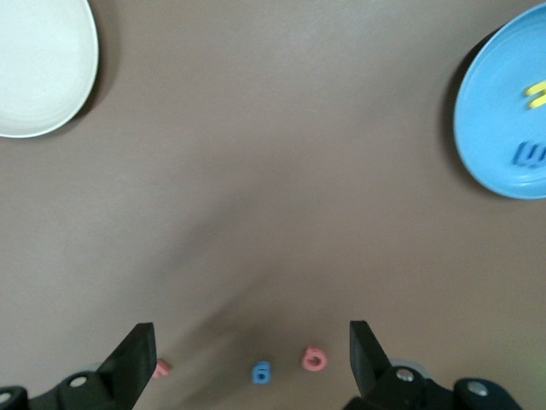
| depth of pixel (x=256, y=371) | 0.460 meters |
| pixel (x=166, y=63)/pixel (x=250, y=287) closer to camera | pixel (x=166, y=63) |
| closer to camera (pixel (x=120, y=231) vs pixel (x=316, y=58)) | pixel (x=316, y=58) |
